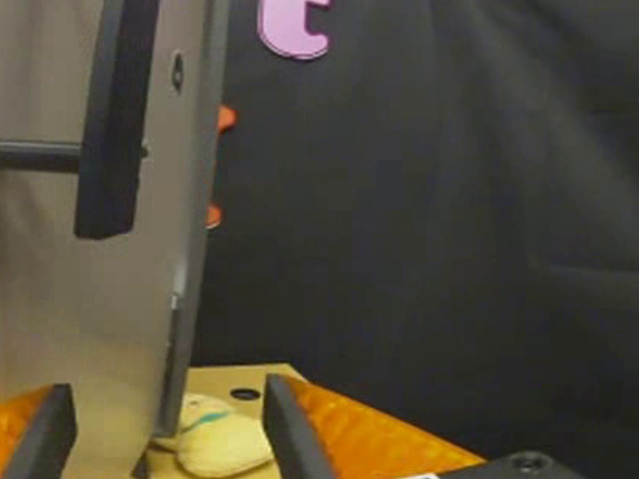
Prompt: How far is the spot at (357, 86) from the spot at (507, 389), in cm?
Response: 92.8 centimeters.

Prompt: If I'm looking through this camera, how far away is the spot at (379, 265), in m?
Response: 1.267 meters.

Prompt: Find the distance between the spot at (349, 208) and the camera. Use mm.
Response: 1216 millimeters.

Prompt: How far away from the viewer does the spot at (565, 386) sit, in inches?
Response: 41.6 inches.

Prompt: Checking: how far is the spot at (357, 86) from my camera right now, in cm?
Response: 119.5 centimeters.

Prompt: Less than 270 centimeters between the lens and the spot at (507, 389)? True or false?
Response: True.

